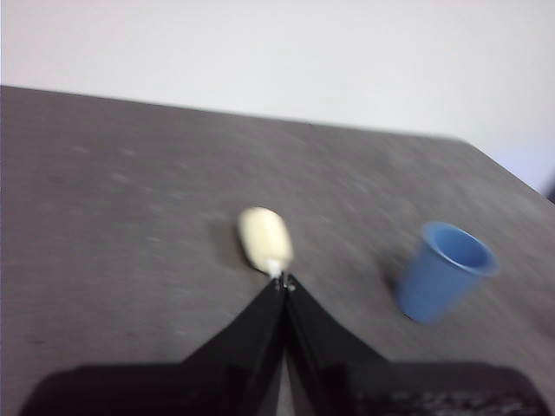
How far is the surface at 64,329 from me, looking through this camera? 13.5 in
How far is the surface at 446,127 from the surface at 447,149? 2.2 in
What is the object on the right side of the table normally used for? It looks like a cup, which is normally used for holding drinks.
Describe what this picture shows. A dark gripper reaches toward a pale yellow, rounded object with a whitish tip, with a blue cup to its right.
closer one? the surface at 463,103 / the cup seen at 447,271 The cup seen at 447,271
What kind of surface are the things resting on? A dark grey-brown, flat tabletop
